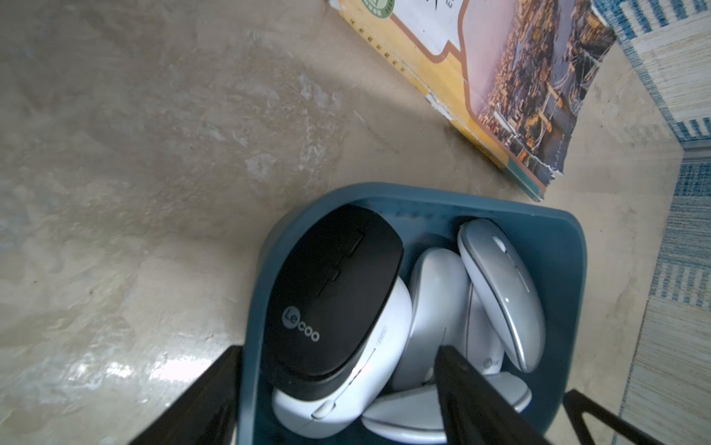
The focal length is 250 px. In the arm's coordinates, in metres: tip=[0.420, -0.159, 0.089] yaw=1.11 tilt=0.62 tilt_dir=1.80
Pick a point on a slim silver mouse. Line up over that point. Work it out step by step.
Slim silver mouse: pixel (500, 293)
Spot straight below the gripper: (327, 336)
Gap right in the image ≈ 0.117 m
Gap up in the image ≈ -0.002 m
Image right, in the arm's axes = (cos(yaw), sin(yaw)) = (cos(1.11), sin(1.11)) = (0.445, 0.896)
Image up, in the arm's axes = (-sin(yaw), cos(yaw)) = (-0.896, 0.445)
Move = gap right × image right + gap up × image up = 0.117 × (0.445, 0.896) + (-0.002) × (-0.896, 0.445) = (0.054, 0.104) m
Target = tip + move = (0.420, -0.159) + (0.054, 0.104) = (0.474, -0.055) m
Distance to move = √(0.054² + 0.104²) = 0.117 m
Lined up before moving (within 0.02 m)? 0.117 ≥ 0.02, so no
